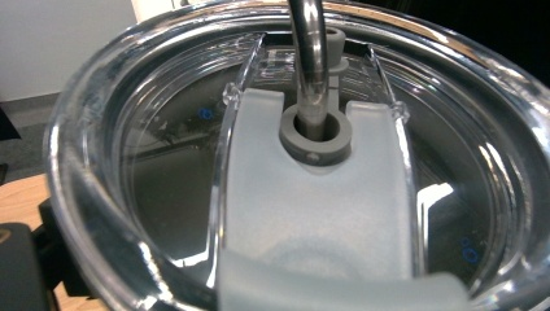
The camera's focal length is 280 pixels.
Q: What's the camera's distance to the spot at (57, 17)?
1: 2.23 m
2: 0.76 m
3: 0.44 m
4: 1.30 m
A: 4
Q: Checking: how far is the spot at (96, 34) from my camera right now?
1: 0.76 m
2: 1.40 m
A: 2
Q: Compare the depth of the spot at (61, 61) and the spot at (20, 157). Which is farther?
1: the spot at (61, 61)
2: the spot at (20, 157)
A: 1
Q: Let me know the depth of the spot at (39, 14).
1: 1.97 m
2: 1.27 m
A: 2
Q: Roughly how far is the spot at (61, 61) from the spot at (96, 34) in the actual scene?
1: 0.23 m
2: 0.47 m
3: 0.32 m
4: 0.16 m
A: 1
